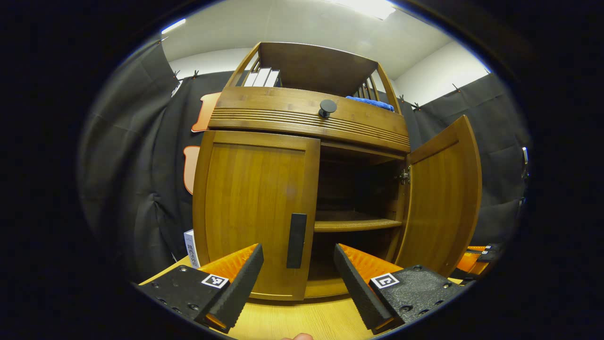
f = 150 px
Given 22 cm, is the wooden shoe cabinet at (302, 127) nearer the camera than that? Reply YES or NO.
NO

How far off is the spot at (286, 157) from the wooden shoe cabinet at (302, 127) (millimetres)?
Roughly 87 mm in a straight line.

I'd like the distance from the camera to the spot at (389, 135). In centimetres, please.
Roughly 35.6 cm.

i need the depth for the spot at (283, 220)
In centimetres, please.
Approximately 30.3 cm.

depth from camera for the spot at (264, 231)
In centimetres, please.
The camera is 29.5 cm from the spot at (264, 231).

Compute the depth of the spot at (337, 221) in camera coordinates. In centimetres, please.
Around 39.2 cm.

